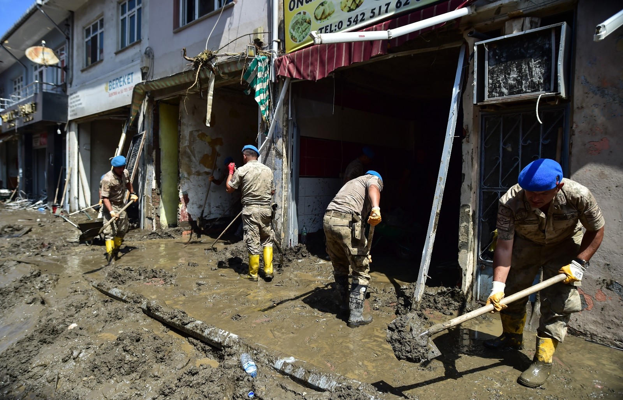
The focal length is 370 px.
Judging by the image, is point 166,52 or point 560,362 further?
point 166,52

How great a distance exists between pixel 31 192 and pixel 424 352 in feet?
67.0

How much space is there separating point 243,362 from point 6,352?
244 cm

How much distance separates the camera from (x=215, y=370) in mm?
2986

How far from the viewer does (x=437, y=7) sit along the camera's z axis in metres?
4.27

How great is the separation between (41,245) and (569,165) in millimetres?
9525

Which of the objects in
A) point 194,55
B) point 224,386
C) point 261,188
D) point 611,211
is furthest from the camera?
point 194,55

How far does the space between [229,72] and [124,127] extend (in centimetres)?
488

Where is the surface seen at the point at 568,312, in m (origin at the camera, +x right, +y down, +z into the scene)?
(1.97, 0.86, 2.85)

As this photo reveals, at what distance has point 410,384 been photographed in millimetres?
2799

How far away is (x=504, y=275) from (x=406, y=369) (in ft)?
3.53

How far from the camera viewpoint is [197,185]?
370 inches

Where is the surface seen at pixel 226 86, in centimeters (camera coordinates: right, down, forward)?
(-201, -269, 883)

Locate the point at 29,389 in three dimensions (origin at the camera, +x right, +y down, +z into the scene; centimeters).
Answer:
(-231, 155, 304)

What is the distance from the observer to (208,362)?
3277mm

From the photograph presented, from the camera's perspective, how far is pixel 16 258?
7.12m

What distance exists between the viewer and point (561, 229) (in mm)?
2879

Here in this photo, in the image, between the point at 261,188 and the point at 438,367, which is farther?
the point at 261,188

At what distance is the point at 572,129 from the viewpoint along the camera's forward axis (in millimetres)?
3527

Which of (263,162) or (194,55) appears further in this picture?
(194,55)

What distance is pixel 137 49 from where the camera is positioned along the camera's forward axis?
10.1 meters

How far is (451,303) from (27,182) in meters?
20.2

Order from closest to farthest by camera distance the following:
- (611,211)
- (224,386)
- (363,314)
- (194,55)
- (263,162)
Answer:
(224,386)
(611,211)
(363,314)
(263,162)
(194,55)
